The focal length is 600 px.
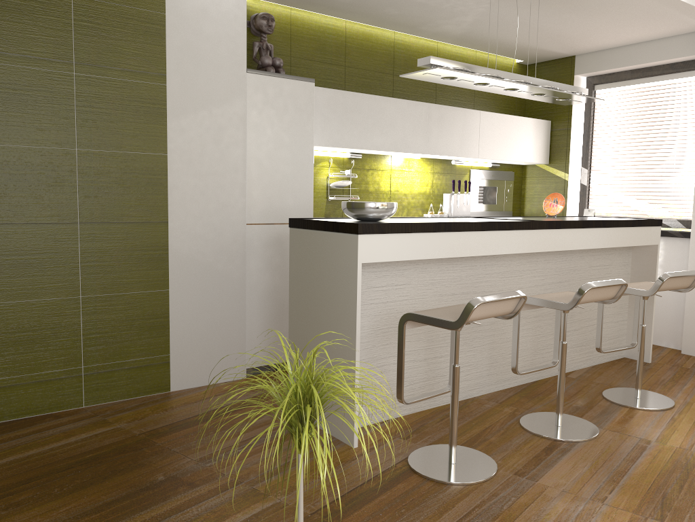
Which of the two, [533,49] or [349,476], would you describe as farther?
[533,49]

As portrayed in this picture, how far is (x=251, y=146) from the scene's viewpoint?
402 centimetres

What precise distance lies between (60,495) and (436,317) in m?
1.76

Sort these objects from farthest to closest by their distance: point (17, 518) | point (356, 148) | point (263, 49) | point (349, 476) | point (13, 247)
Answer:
point (356, 148) → point (263, 49) → point (13, 247) → point (349, 476) → point (17, 518)

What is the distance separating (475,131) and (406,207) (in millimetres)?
924

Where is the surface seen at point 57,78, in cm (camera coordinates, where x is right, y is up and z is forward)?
(-159, 100, 329)

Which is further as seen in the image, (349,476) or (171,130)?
(171,130)

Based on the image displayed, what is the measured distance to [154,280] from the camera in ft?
12.2

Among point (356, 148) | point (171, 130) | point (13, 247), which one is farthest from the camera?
point (356, 148)

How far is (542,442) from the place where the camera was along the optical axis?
3155 millimetres

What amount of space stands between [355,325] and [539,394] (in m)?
1.64

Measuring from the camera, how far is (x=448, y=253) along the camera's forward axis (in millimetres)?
3308

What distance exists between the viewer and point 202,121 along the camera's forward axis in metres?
3.81

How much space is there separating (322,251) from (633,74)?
4.02m

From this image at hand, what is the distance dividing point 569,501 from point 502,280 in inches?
64.6

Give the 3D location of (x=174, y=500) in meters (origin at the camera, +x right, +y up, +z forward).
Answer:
(-0.72, -0.99, 2.49)

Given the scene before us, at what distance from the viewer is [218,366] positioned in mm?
4032

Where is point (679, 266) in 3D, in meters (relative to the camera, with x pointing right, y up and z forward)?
(2.85, -0.04, 5.17)

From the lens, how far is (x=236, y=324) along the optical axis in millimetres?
4081

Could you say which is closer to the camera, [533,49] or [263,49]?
[263,49]

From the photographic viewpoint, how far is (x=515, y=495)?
2.59 metres

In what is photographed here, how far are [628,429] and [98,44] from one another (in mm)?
3673

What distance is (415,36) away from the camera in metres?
5.37
